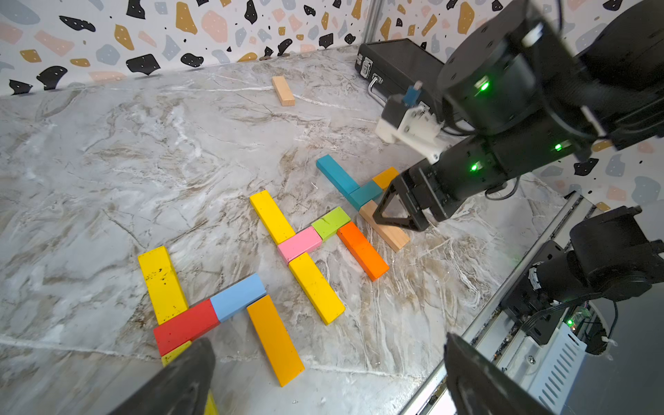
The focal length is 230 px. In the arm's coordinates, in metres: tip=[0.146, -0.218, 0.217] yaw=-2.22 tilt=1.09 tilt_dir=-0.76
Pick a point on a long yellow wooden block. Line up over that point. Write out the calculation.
Long yellow wooden block: at (314, 284)
Going straight down, the gripper lands at: (291, 374)
Error right in the image ≈ 0.023 m
Error up in the image ≈ 0.094 m
Image right, in the arm's axes = (cos(yaw), sin(yaw)) = (cos(-2.22), sin(-2.22)) = (-0.605, -0.797)
Image up, in the arm's axes = (-sin(yaw), cos(yaw)) = (0.797, -0.605)
Move = error right * image right + error up * image up = 0.023 * (-0.605, -0.797) + 0.094 * (0.797, -0.605) = (0.061, -0.075) m
Goal = tip + move = (0.146, -0.218) + (0.061, -0.075) = (0.207, -0.293) m
Distance to move = sqrt(0.061^2 + (-0.075)^2) = 0.097 m
Lined up before the move (within 0.02 m)? 0.097 >= 0.02, so no
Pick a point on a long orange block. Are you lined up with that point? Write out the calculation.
Long orange block: at (370, 260)
Going straight down, the gripper lands at: (291, 374)
Error right in the image ≈ 0.104 m
Error up in the image ≈ 0.133 m
Image right, in the arm's axes = (cos(yaw), sin(yaw)) = (cos(-2.22), sin(-2.22)) = (-0.605, -0.797)
Image up, in the arm's axes = (-sin(yaw), cos(yaw)) = (0.797, -0.605)
Move = error right * image right + error up * image up = 0.104 * (-0.605, -0.797) + 0.133 * (0.797, -0.605) = (0.043, -0.163) m
Goal = tip + move = (0.146, -0.218) + (0.043, -0.163) = (0.189, -0.381) m
Distance to move = sqrt(0.043^2 + (-0.163)^2) = 0.169 m
Lined up (within 0.02 m)? 0.169 >= 0.02, so no
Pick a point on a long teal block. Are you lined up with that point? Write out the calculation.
Long teal block: at (328, 166)
Going straight down, the gripper lands at: (291, 374)
Error right in the image ≈ 0.042 m
Error up in the image ≈ 0.300 m
Image right, in the arm's axes = (cos(yaw), sin(yaw)) = (cos(-2.22), sin(-2.22)) = (-0.605, -0.797)
Image up, in the arm's axes = (-sin(yaw), cos(yaw)) = (0.797, -0.605)
Move = error right * image right + error up * image up = 0.042 * (-0.605, -0.797) + 0.300 * (0.797, -0.605) = (0.214, -0.215) m
Goal = tip + move = (0.146, -0.218) + (0.214, -0.215) = (0.360, -0.433) m
Distance to move = sqrt(0.214^2 + (-0.215)^2) = 0.303 m
Lined up (within 0.02 m)? 0.303 >= 0.02, so no
